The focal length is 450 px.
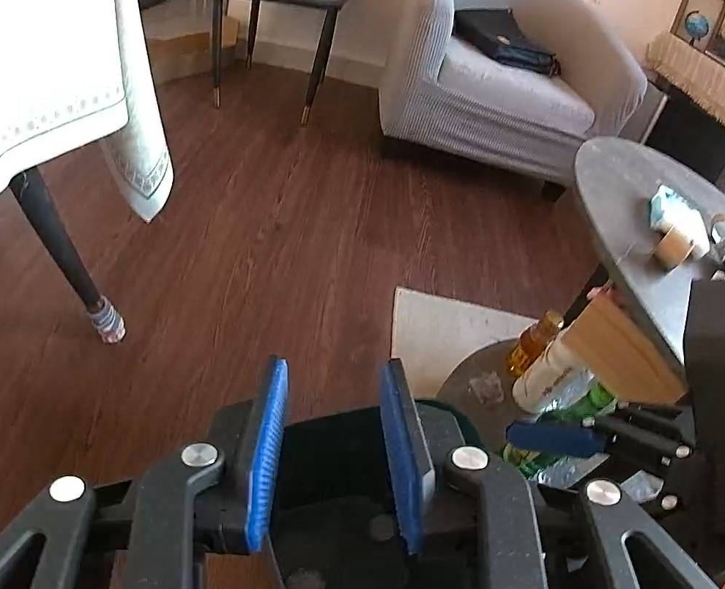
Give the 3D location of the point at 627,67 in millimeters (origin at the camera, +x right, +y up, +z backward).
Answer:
(754, 608, -982)

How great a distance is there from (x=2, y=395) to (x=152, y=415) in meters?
0.280

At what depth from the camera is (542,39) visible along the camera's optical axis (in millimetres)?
1257

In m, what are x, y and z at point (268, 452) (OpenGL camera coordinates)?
(-0.019, -0.034, -0.090)

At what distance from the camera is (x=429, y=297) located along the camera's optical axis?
956 mm

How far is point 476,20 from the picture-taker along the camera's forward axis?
1.225 meters

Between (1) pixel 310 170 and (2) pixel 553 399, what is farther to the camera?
(1) pixel 310 170

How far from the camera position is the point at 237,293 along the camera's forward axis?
844 mm

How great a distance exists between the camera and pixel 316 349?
80.3 centimetres

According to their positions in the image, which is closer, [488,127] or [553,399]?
[553,399]

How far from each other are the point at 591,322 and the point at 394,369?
0.376 meters

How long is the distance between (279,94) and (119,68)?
3.983 ft

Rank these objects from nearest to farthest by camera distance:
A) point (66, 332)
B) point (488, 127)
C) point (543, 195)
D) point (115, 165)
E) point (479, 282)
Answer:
point (115, 165), point (66, 332), point (479, 282), point (488, 127), point (543, 195)

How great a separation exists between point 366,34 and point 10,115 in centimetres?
153.6

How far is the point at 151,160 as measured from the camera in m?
0.464

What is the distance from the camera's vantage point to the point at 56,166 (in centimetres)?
95.7

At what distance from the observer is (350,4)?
142.0 cm

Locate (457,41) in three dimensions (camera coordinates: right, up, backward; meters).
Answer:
(0.297, 0.752, -1.183)

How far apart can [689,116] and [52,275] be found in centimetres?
205.9

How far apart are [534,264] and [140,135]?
3.231ft

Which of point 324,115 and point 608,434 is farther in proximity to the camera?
point 324,115

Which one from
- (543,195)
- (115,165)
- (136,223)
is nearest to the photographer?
(115,165)

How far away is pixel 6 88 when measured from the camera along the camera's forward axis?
243 millimetres
